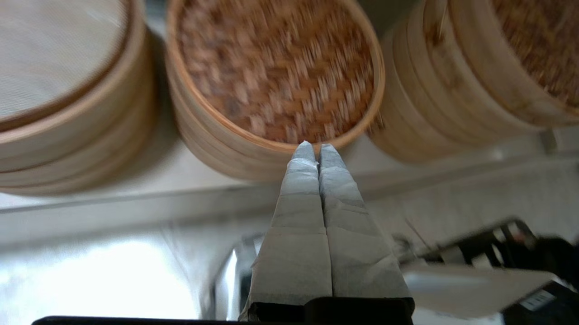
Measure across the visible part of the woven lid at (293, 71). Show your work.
True size ≈ 23.5 cm
Endpoints: (187, 71), (374, 71)
Size in pixels = 374 - 187 = 187 px
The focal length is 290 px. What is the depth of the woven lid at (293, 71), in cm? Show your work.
Depth = focal length * true size / size in pixels = 290 * 23.5 / 187 = 36.4 cm
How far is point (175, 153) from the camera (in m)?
0.442
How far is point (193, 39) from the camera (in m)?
0.322
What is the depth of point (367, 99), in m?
0.377
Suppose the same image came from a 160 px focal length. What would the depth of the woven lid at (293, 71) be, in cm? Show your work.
Depth = focal length * true size / size in pixels = 160 * 23.5 / 187 = 20.1 cm
